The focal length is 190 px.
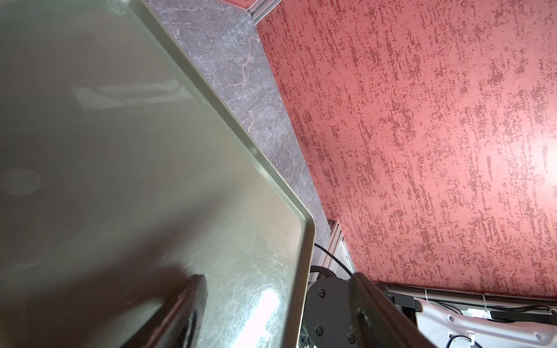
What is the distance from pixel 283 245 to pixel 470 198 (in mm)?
647

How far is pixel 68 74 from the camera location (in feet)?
0.249

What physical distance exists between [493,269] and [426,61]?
59.4 cm

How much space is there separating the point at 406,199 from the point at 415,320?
0.459m

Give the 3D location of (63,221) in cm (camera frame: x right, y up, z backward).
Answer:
(-7.2, -1.5, -6.6)

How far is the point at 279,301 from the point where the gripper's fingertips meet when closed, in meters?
0.060

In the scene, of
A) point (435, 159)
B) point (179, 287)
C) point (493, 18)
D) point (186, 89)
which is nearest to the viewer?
point (179, 287)

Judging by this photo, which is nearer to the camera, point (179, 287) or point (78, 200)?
point (78, 200)

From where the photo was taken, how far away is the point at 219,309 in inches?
4.11

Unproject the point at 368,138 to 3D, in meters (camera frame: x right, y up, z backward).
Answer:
(0.282, 0.097, -0.598)

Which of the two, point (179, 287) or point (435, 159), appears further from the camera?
point (435, 159)

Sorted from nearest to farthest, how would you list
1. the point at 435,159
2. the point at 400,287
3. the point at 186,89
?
the point at 186,89, the point at 435,159, the point at 400,287

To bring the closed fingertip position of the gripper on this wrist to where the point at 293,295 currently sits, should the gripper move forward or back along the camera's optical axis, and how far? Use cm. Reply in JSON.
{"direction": "forward", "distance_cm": 5.8}

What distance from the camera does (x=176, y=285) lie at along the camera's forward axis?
0.089 m

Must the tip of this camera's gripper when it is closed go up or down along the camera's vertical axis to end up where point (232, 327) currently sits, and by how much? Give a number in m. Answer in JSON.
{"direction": "down", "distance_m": 0.030}

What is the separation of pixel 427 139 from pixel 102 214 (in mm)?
666

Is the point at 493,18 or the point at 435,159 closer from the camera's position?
the point at 493,18

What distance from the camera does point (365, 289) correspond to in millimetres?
81

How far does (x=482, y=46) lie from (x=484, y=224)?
427 mm

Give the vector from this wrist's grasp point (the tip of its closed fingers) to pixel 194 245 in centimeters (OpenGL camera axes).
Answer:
(-4.2, 1.6, -0.5)

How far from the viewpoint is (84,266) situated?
6.7 cm

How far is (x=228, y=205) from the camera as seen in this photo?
12.3 centimetres

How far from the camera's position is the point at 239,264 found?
0.121 metres

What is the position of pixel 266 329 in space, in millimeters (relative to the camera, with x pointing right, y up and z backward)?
(-7, -95, -127)

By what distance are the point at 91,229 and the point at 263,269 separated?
0.098 meters

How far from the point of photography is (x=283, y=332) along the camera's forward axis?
5.43 inches

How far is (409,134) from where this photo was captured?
0.545m
